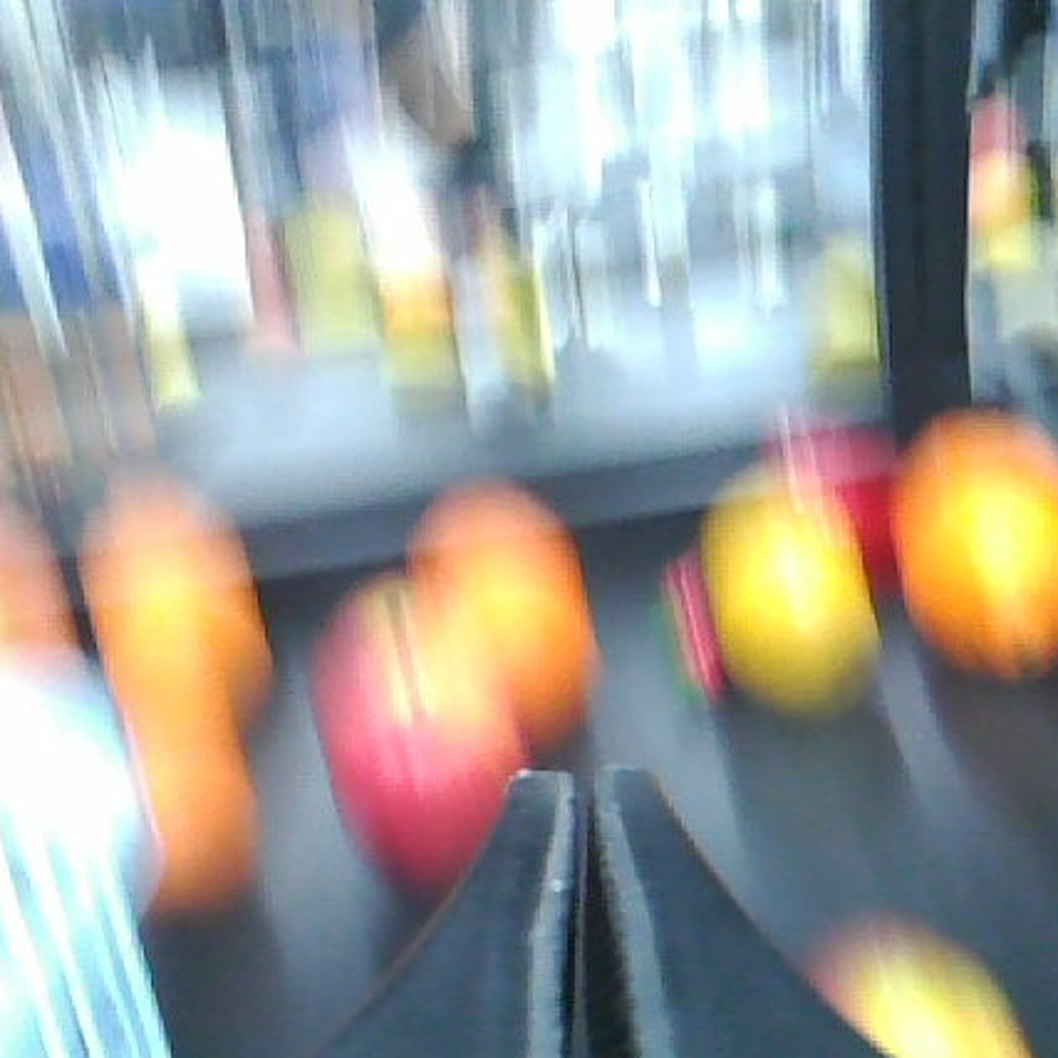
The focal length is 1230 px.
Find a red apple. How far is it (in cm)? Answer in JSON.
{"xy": [422, 744], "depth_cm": 54.3}
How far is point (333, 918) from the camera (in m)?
0.551
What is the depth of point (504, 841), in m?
0.101
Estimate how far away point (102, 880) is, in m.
0.382
